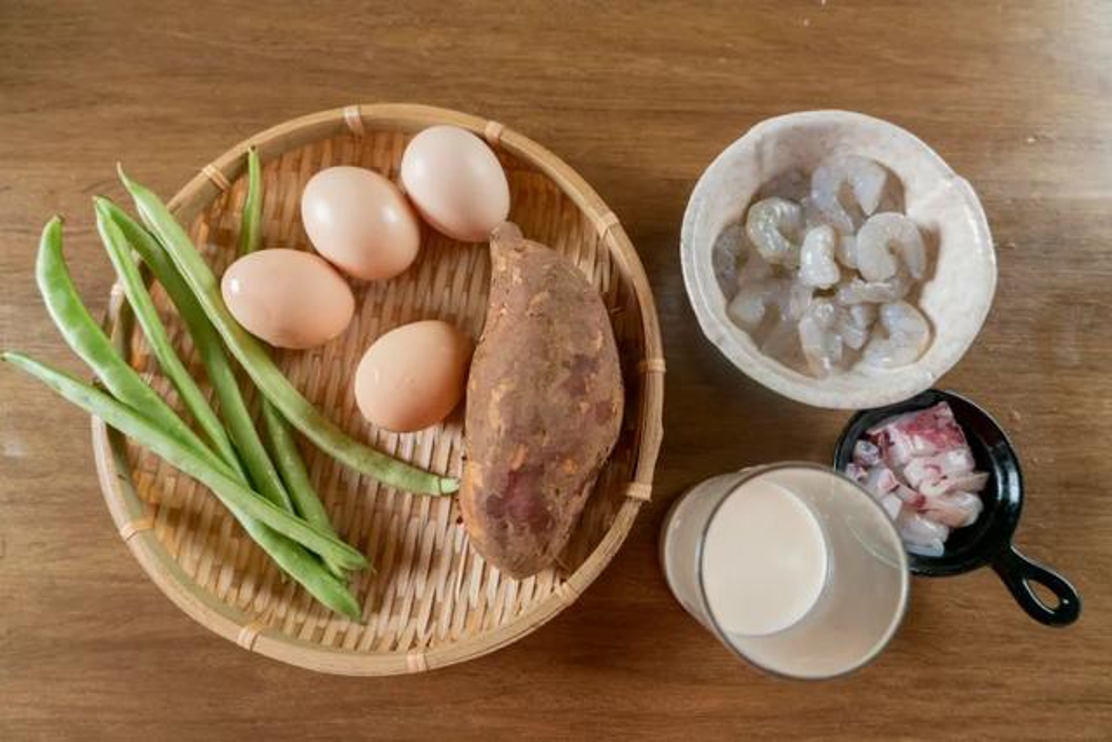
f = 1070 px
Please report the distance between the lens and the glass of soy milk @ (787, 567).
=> About 444 millimeters.
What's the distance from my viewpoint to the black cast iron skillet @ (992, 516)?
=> About 472 millimeters.
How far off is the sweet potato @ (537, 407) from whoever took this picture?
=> About 429 millimeters.
